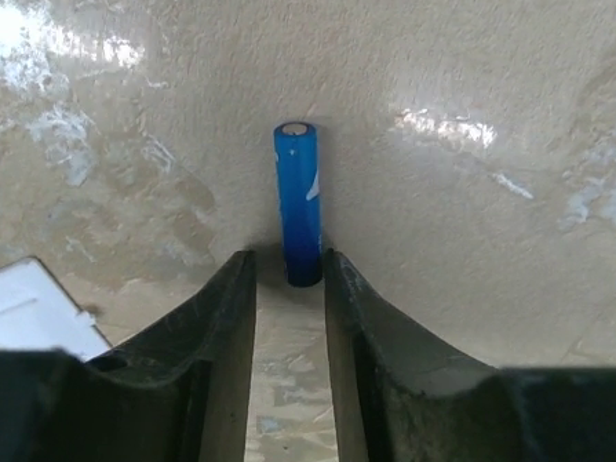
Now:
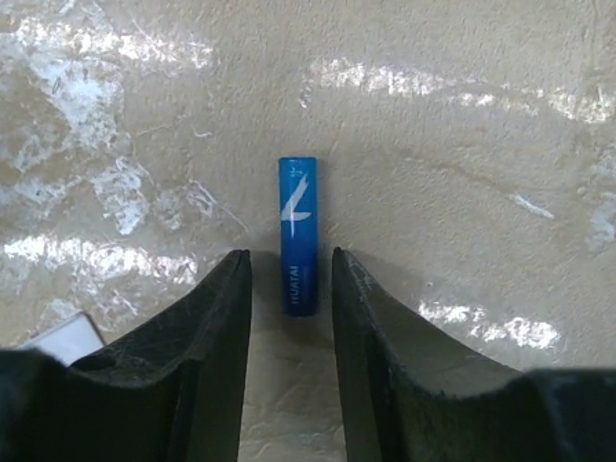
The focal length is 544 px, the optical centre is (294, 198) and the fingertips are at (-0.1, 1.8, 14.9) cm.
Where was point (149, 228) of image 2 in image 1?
[99, 180]
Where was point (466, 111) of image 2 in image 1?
[465, 82]
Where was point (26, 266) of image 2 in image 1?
out of view
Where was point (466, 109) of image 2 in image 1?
[465, 81]
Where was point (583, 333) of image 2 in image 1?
[533, 297]
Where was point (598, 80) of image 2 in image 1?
out of view
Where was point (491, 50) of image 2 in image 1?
[507, 14]
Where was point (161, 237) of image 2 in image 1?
[114, 190]
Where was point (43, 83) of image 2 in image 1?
out of view
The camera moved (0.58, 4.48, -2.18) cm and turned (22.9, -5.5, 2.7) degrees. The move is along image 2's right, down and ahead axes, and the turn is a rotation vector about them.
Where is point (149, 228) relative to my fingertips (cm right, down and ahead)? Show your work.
Match in image 1: (99, 180)
Lens distortion: small
With the camera's turn undone = (99, 180) rotated by (-22.9, 5.5, -2.7) degrees = (150, 413)
Disparity in y = 413 − 228 = 185 px
Pixels from centre = 413 − 198 = 215 px
Depth = (focal length × move down − pixels from centre × move ahead) / disparity = (544 × 4.48 − 215 × (-2.18)) / 185 = (2437.12 − (-468.7)) / 185 = 2905.82 / 185 = 15.7 cm
Right of the camera = (x − centre x) × depth / focal length = (149 − 294) × 15.7 / 544 = -4.2 cm
Down from the camera = (y − centre y) × depth / focal length = (228 − 198) × 15.7 / 544 = 0.9 cm
From the fingertips = (right, down, depth) − fingertips = (-4.2, 0.9, 15.7) − (-0.1, 1.8, 14.9) = (-4.1, -0.9, 0.8) cm
Between the fingers? maybe
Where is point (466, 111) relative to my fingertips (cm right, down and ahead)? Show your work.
Match in image 1: (465, 82)
Lens distortion: small
With the camera's turn undone = (465, 82) rotated by (-22.9, 5.5, -2.7) degrees = (523, 293)
Disparity in y = 293 − 111 = 182 px
Pixels from centre = 293 − 198 = 95 px
Depth = (focal length × move down − pixels from centre × move ahead) / disparity = (544 × 4.48 − 95 × (-2.18)) / 182 = (2437.12 − (-207.1)) / 182 = 2644.22 / 182 = 14.5 cm
Right of the camera = (x − centre x) × depth / focal length = (466 − 294) × 14.5 / 544 = 4.6 cm
Down from the camera = (y − centre y) × depth / focal length = (111 − 198) × 14.5 / 544 = -2.3 cm
From the fingertips = (right, down, depth) − fingertips = (4.6, -2.3, 14.5) − (-0.1, 1.8, 14.9) = (4.7, -4.1, -0.4) cm
Between the fingers? no
